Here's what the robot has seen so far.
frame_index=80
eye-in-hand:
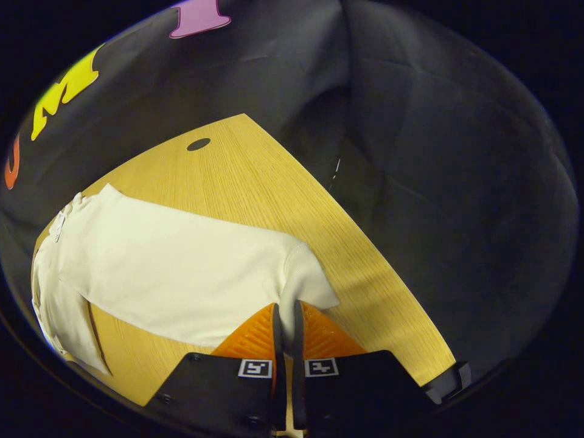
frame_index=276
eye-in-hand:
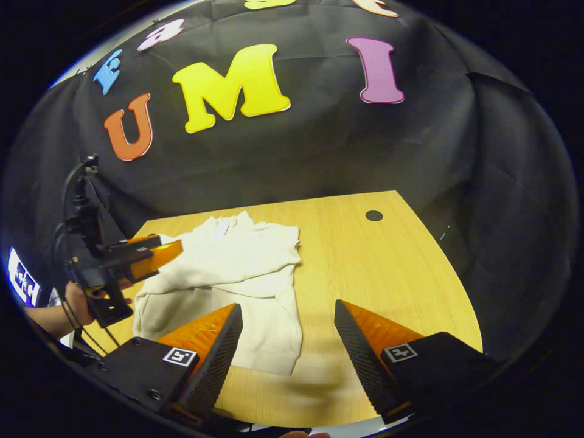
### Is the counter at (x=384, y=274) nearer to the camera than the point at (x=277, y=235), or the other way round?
counter at (x=384, y=274)

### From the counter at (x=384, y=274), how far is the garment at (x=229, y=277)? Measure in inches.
14.0

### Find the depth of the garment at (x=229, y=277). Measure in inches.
16.8

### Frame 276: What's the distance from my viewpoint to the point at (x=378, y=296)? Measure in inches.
13.4

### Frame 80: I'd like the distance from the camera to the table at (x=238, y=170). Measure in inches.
10.6

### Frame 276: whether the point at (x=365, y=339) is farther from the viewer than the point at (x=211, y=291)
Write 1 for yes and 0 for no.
0

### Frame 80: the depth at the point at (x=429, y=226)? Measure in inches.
17.3

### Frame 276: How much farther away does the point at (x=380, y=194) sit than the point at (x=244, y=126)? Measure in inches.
5.3

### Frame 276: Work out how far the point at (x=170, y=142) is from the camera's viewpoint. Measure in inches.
22.3

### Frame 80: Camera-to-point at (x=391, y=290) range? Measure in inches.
5.7

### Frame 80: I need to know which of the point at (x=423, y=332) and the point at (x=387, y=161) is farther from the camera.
point at (x=387, y=161)

